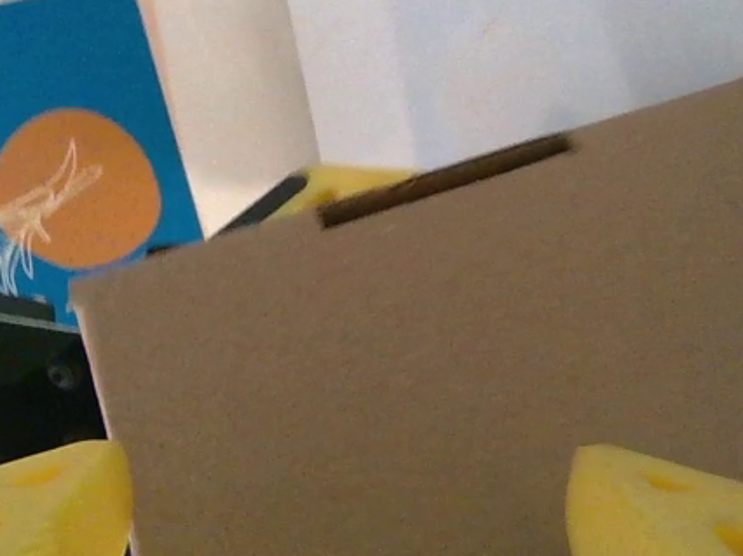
Along the tool axis, the cardboard @ (349, 406) sits beyond the tool tip by 23 mm.
